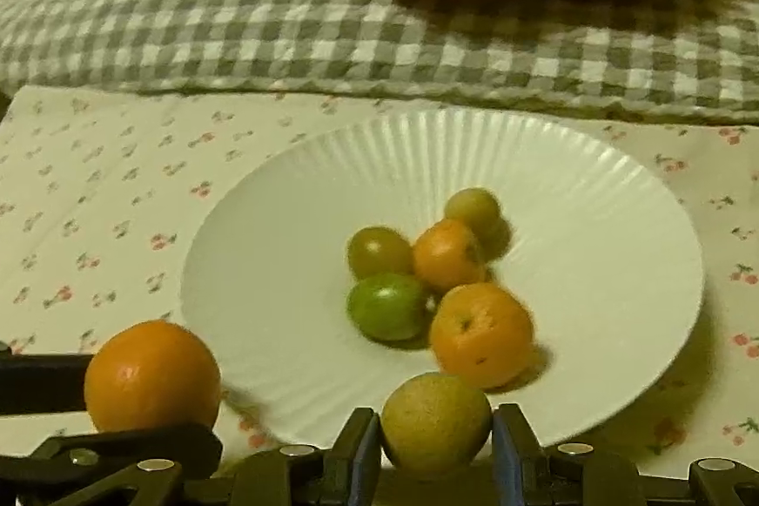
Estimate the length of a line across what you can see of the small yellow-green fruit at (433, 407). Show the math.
Real size: about 2.2 cm
Opposite edges: (427, 372), (446, 473)
Size in the image = sqrt((446 - 427)^2 + (473 - 372)^2) = 103 px
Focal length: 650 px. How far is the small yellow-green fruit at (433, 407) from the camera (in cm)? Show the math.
Depth = focal length * real size / size in the image = 650 * 2.2 / 103 = 13.9 cm
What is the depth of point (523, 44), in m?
0.41
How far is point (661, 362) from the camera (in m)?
0.20
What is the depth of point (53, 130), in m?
0.46
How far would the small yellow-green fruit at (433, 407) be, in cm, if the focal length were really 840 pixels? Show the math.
Depth = focal length * real size / size in the image = 840 * 2.2 / 103 = 17.9 cm
